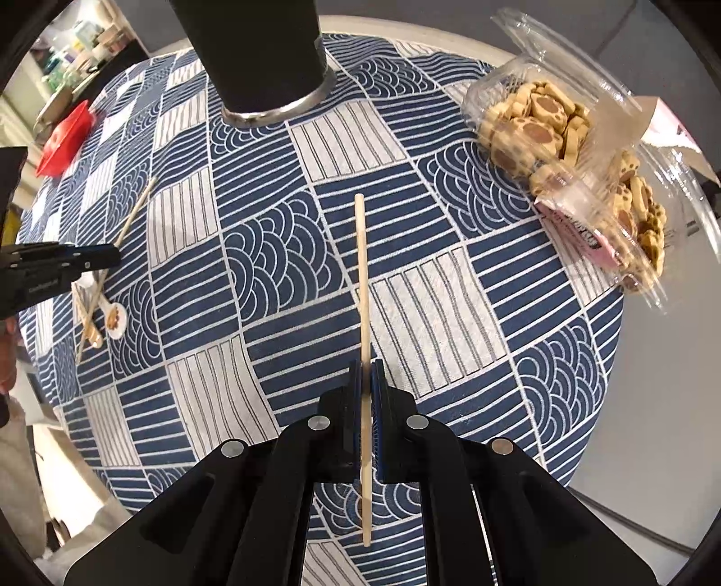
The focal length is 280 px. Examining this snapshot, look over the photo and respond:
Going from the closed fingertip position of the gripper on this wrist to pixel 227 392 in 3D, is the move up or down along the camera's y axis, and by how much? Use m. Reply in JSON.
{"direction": "down", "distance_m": 0.027}

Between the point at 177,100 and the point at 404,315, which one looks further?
the point at 177,100

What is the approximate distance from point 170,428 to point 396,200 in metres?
0.244

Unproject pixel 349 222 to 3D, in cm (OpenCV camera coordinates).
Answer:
(-0.6, -5.2, 18.4)

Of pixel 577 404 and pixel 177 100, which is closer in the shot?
pixel 577 404

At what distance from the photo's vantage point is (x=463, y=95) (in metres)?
0.205

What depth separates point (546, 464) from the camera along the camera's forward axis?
0.139 metres

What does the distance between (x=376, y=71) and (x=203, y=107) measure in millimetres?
204

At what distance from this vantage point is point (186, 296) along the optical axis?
0.182 meters

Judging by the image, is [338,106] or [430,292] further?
[338,106]

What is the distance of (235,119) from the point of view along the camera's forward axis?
219 millimetres

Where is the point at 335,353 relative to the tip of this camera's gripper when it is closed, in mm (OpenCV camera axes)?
(-16, -3, 38)

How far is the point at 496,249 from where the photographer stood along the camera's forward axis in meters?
0.173

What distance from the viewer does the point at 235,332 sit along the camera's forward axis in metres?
0.173

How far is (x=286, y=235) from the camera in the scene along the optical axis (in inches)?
7.28

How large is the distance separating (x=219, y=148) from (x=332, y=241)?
157 millimetres

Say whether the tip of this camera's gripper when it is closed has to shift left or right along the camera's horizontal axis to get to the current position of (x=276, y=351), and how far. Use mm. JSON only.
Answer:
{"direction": "left", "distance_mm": 54}

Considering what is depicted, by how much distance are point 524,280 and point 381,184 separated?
0.401 ft

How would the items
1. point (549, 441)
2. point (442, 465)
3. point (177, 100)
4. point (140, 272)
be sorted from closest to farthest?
point (442, 465)
point (549, 441)
point (140, 272)
point (177, 100)

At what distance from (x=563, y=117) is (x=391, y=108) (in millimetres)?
160

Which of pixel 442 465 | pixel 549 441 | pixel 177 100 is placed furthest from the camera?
pixel 177 100

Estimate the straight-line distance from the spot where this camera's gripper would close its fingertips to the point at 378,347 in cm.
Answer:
3.9

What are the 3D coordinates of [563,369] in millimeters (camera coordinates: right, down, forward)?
(145, 51, 153)

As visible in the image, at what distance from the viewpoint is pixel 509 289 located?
0.167 m

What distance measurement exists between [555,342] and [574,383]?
3.7 cm

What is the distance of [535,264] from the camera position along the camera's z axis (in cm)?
17.0

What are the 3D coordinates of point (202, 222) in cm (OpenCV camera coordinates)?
(-12.8, -6.2, 19.4)
